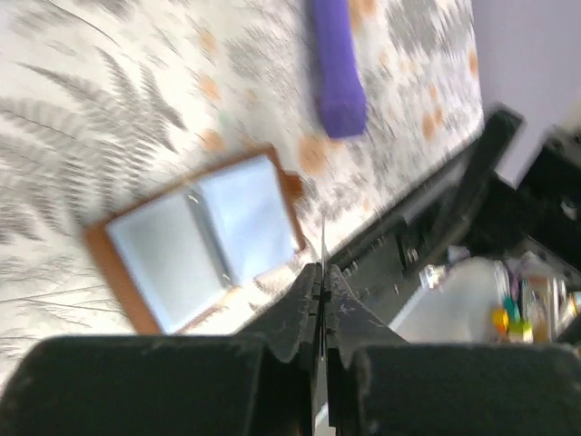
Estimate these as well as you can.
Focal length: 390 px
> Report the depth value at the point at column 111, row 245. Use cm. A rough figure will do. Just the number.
26
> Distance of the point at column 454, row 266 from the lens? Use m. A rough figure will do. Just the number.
0.66
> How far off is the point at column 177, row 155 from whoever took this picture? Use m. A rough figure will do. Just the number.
0.30
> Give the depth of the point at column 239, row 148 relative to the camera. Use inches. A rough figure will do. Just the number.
13
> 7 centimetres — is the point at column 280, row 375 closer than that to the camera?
Yes.
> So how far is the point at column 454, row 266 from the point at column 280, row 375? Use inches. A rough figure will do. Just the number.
27
